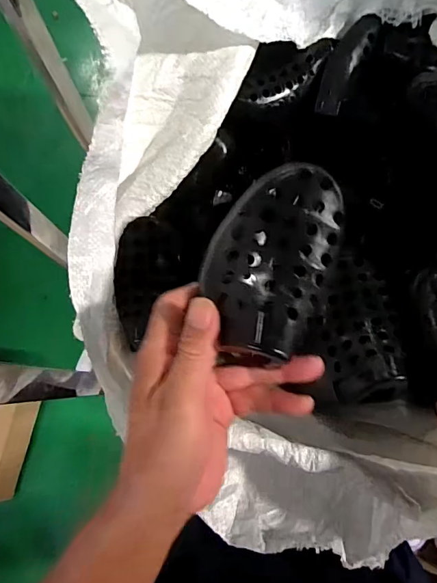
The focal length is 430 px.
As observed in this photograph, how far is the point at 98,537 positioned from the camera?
24.8cm

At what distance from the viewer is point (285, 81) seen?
0.459 m

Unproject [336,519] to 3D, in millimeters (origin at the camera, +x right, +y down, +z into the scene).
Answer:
(107, 208, 385)

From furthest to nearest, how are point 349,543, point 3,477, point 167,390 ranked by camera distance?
point 3,477
point 349,543
point 167,390

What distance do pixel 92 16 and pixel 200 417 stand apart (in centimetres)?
27.9

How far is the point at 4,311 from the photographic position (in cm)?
163.8

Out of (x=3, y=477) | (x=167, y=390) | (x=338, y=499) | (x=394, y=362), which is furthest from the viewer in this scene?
(x=3, y=477)

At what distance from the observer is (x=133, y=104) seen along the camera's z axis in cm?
43.8

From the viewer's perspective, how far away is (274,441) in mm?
365

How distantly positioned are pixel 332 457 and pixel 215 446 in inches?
5.85

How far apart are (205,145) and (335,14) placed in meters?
0.211

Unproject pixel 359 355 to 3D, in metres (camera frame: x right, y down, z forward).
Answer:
(0.113, 0.051, 0.340)

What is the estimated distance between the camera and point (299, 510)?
40.4 cm

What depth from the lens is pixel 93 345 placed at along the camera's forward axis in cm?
36.2

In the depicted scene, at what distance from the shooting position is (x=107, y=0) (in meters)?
0.334

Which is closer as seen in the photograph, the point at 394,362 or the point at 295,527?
the point at 394,362

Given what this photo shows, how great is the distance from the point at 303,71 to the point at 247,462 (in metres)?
0.420

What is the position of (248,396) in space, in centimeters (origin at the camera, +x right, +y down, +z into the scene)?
(2.0, 7.1, 28.6)

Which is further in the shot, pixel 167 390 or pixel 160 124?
pixel 160 124

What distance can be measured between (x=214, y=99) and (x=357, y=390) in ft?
0.978

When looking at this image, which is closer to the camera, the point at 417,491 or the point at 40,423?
the point at 417,491

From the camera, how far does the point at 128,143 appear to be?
0.443 meters

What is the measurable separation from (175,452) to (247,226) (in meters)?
0.138
